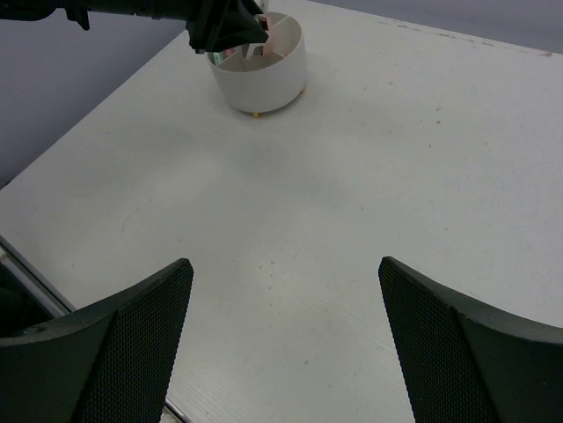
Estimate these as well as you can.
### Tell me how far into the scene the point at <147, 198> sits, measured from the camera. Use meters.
Measured from the camera, the point at <147, 198> is 0.51 meters away.

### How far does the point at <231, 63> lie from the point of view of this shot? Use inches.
The range from the camera to the point at <231, 63> is 20 inches.

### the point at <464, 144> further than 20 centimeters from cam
yep

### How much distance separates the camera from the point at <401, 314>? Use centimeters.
The distance between the lens and the point at <401, 314> is 12 centimeters.

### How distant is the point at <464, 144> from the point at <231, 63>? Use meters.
The 3D distance between the point at <231, 63> and the point at <464, 144> comes to 0.35 meters.

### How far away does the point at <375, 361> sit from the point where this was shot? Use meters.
The camera is separated from the point at <375, 361> by 0.35 meters.

